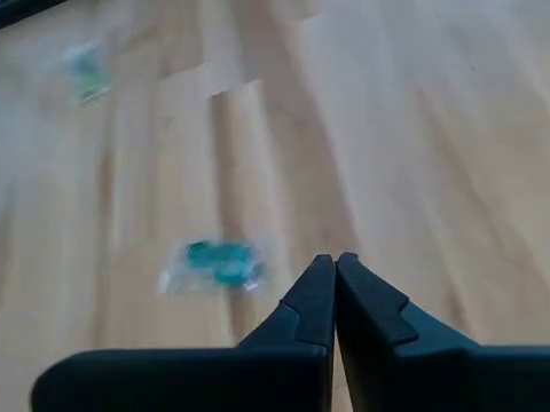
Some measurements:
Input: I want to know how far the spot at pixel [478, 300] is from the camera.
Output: 0.188 m
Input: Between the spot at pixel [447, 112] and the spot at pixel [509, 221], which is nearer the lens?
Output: The spot at pixel [509, 221]
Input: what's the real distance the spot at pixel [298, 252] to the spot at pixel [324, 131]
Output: 0.089 m
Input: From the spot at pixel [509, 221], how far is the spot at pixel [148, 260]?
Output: 0.231 m
